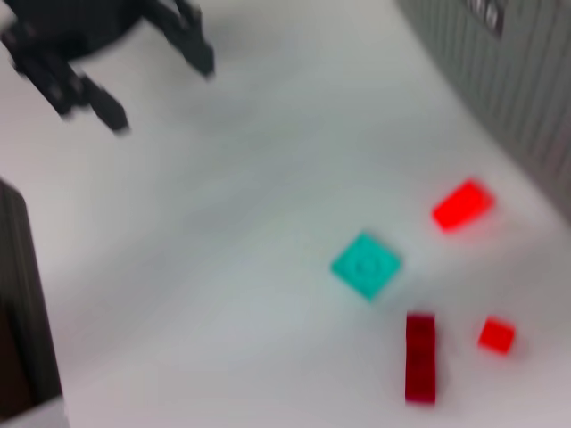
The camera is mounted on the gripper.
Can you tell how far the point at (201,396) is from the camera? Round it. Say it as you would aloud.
thirty-two centimetres
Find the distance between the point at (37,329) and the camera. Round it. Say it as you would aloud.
one hundred nineteen centimetres
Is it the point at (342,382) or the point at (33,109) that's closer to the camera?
the point at (342,382)
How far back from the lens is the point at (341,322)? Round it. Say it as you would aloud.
thirty-three centimetres
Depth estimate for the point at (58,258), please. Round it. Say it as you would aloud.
thirty-nine centimetres
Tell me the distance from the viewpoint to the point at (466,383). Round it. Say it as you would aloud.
thirty centimetres
